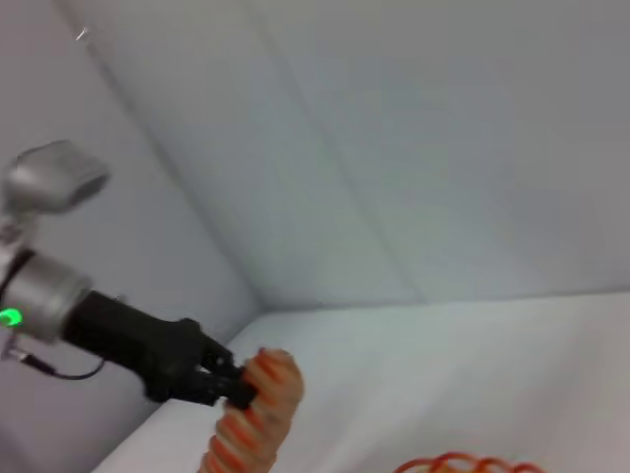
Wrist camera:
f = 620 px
Question: Measure the straight-line distance from the surface at x=548, y=309 to the surface at x=97, y=431. Report lengths in inches. No need to be exact.
Answer: 25 inches

Question: I want to know how far the surface at x=575, y=158 is from the camera. Report lengths in inches. No need to be exact.
Answer: 18 inches

Question: How much more distant from the viewpoint is the surface at x=97, y=431 than the surface at x=475, y=85 (inches)? No need to be exact.
Answer: 15 inches

